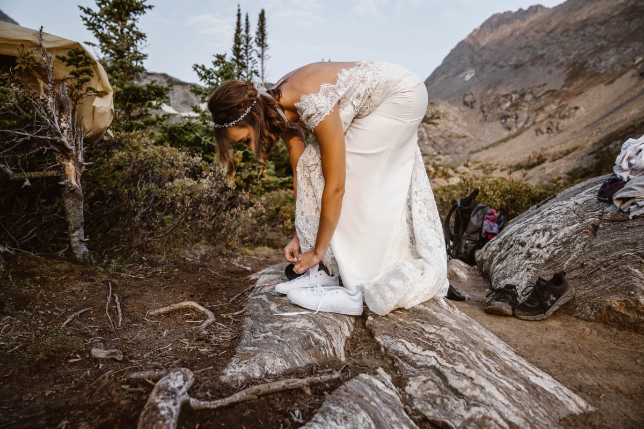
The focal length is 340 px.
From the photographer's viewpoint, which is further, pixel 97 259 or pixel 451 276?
pixel 451 276

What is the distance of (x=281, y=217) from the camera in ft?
21.5

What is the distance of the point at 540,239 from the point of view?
322 cm

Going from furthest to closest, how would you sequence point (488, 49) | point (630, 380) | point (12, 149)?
point (488, 49)
point (12, 149)
point (630, 380)

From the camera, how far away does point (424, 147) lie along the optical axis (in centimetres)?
4147

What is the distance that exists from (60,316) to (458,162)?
1488 inches

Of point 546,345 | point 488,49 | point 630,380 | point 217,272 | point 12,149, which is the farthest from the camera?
point 488,49

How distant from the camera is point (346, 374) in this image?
169 centimetres

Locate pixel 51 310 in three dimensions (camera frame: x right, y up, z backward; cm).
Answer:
(-163, -58, -205)

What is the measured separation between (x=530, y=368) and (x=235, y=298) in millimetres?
2026

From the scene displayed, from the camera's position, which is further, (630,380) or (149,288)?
(149,288)

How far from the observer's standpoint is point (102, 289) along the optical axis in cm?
244

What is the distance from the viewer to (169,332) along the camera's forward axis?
6.65ft

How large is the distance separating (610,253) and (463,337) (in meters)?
1.64

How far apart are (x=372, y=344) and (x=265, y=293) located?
3.15 feet

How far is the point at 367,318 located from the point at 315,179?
1007 mm

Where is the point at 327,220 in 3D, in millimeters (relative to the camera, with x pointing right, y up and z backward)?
(33, -40, -2174)

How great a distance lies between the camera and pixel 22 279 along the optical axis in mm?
2252

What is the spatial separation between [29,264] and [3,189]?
0.76 meters

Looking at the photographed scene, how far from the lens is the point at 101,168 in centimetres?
325

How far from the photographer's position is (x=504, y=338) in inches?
88.3

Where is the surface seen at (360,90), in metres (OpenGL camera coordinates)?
(0.25, 0.81, -2.22)

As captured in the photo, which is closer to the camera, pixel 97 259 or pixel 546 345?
pixel 546 345
